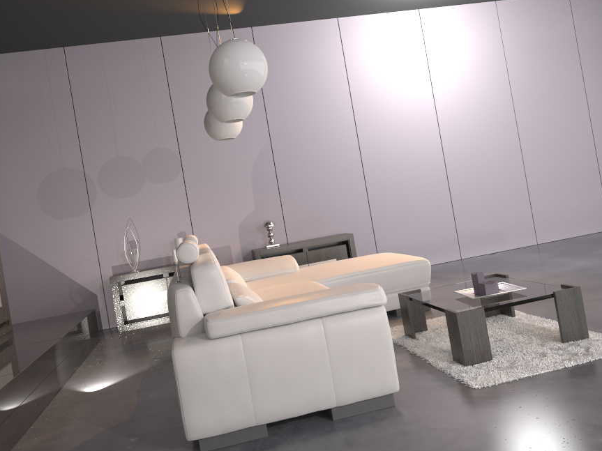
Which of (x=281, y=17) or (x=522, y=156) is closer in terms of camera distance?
(x=281, y=17)

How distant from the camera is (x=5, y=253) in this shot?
6.42 m

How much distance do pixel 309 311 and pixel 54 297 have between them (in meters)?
4.66

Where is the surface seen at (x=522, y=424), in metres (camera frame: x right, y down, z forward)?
(0.82, 0.74, 2.30)

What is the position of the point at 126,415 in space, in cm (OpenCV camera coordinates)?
(-92, 100, 334)

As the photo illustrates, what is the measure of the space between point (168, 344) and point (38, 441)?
2.01 metres

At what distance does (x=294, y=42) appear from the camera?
6906 mm

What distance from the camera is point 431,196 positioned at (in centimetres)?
718

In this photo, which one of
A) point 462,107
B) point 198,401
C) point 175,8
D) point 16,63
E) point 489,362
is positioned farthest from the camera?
point 462,107

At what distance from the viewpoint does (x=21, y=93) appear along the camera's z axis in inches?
253

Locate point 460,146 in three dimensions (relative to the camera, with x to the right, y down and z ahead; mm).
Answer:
(1895, -943, 7240)

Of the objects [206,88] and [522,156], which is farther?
[522,156]

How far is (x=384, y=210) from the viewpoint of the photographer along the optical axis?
279 inches

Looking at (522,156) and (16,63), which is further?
(522,156)

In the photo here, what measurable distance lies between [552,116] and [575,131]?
1.18 feet

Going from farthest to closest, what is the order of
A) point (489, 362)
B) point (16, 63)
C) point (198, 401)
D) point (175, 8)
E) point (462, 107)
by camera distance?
point (462, 107)
point (16, 63)
point (175, 8)
point (489, 362)
point (198, 401)

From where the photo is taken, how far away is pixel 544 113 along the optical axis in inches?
292

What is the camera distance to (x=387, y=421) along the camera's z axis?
8.45 ft

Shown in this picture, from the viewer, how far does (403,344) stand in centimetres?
372

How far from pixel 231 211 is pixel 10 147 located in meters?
2.35

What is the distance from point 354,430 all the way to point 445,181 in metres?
5.08

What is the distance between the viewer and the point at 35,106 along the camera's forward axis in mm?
6456

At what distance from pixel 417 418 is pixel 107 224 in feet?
15.8
